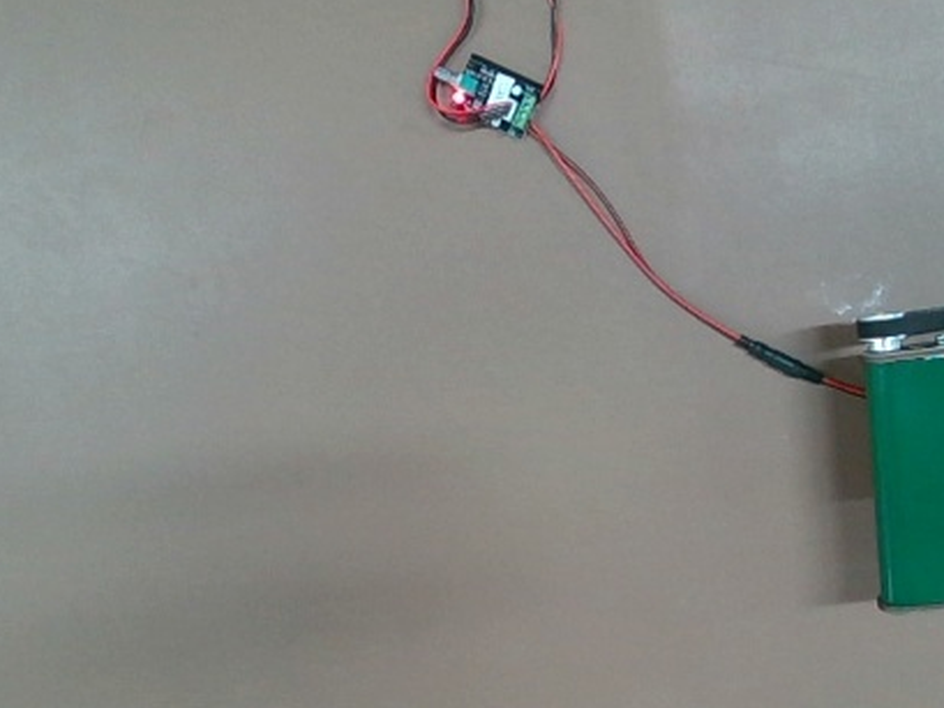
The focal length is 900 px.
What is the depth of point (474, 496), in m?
0.604
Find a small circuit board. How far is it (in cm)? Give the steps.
Location: (485, 81)
Edge pixels: (460, 79), (531, 112)
Size in the image = √((531 − 460)² + (112 − 79)²) = 78 px
Real size ≈ 4.8 cm
Distance = focal length × real size / size in the image = 900 × 4.8 / 78 = 55.4 cm
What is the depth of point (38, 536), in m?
0.621
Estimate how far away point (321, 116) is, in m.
0.564
